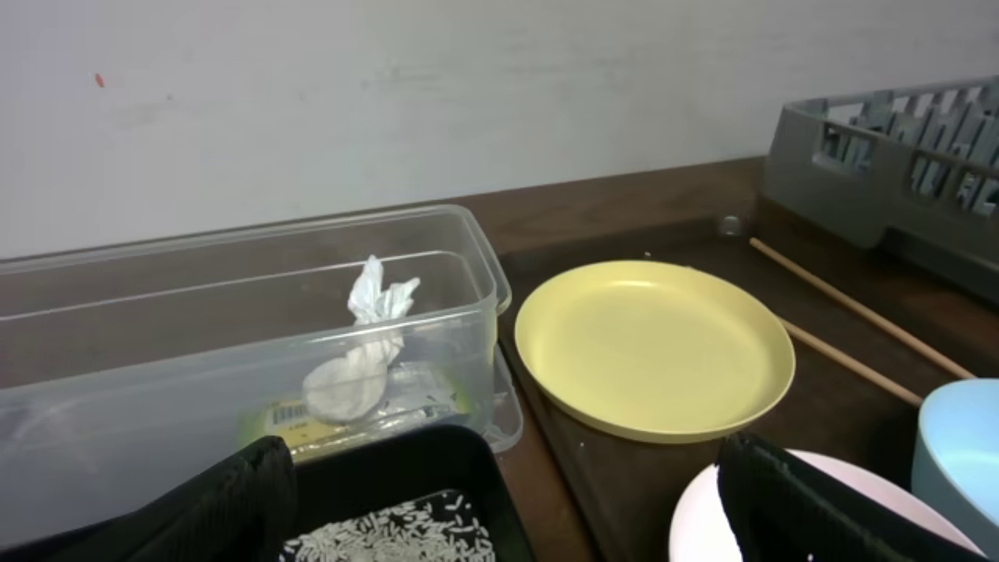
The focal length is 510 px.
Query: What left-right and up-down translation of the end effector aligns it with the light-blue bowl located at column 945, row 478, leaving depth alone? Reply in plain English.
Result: Adjust 19.0 cm to the right and 9.9 cm down.
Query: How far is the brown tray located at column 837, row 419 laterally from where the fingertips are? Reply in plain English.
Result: From here, 20.2 cm to the right.
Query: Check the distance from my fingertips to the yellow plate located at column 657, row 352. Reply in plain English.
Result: 28.5 cm.
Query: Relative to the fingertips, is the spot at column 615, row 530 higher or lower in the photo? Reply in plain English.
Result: In the photo, the spot at column 615, row 530 appears lower than the fingertips.
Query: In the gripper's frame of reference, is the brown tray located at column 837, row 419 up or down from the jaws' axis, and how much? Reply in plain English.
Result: The up/down move of the end effector in its own frame that lines it up with the brown tray located at column 837, row 419 is 13.6 cm down.
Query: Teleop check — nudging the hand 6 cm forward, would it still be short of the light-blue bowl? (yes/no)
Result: Yes.
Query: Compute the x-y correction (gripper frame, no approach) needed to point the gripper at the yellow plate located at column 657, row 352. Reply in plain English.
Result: The alignment correction needed for the yellow plate located at column 657, row 352 in gripper coordinates is 10.9 cm to the right and 13.0 cm down.
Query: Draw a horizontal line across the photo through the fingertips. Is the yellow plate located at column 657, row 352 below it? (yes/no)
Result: No.
